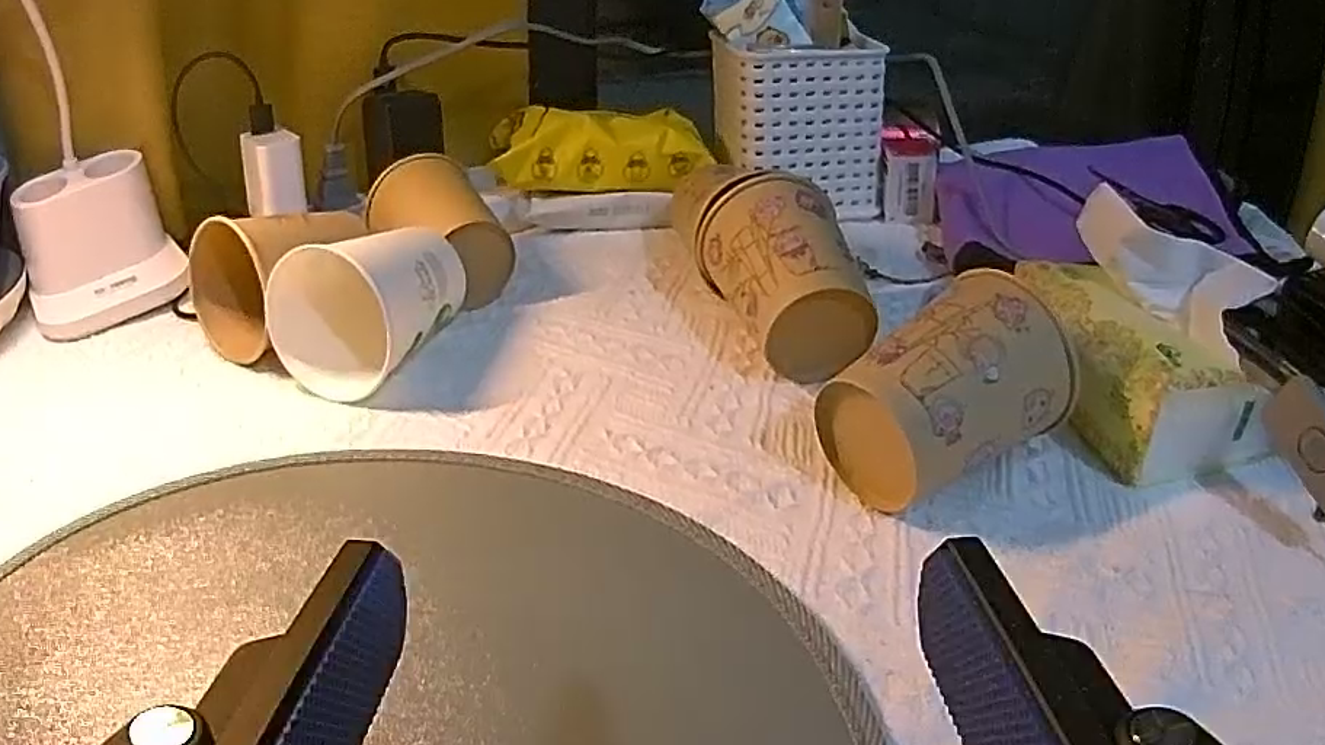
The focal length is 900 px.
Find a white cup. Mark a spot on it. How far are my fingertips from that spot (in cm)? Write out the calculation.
Where the fingertips would meet: at (671, 558), depth ≈ 12.9 cm
White cup: at (348, 309), depth ≈ 37.1 cm
Forward = object depth - fingertip depth = 37.1 - 12.9 = 24.2 cm
Right of the fingertips ≈ -13.7 cm
Down from the fingertips ≈ -3.7 cm
Straight-line distance = √(forward² + right² + down²) = √(24.2² + (-13.7)² + (-3.7)²) = 28.1 cm
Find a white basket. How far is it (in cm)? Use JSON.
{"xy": [800, 111], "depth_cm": 53.9}
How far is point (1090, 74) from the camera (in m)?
1.062
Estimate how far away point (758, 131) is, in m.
0.541
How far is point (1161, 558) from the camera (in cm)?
28.0
